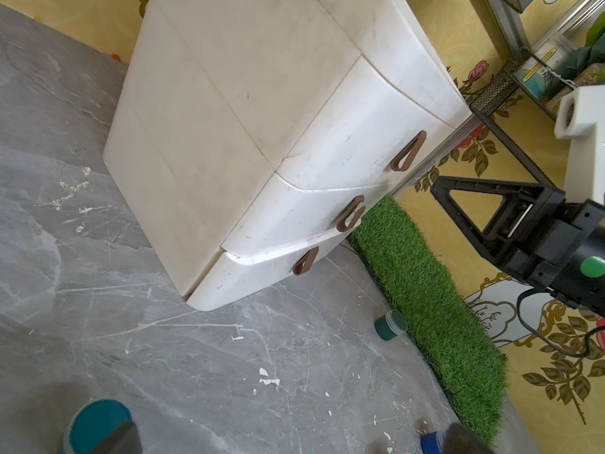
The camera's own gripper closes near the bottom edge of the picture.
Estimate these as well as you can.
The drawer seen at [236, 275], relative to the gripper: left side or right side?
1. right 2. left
2
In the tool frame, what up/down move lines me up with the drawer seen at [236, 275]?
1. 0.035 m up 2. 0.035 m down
2
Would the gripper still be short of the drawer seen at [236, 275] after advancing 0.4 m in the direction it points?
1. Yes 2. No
2
